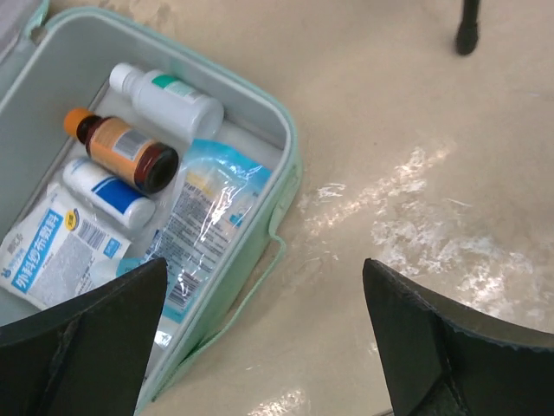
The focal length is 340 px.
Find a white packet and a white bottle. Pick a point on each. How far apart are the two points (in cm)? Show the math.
White packet: at (56, 256), depth ≈ 29.3 cm
White bottle: at (169, 100), depth ≈ 27.2 cm
Offset in the image plane ≈ 16.7 cm
Depth offset = 29.3 - 27.2 = 2.1 cm
Straight-line distance = sqrt(offset in the image plane^2 + depth offset^2) = sqrt(16.7^2 + 2.1^2) = 16.8 cm
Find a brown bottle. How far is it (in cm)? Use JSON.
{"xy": [125, 152], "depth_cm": 27.0}
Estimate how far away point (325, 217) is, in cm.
29.5
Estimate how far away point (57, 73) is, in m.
0.277
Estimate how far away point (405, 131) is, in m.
0.296
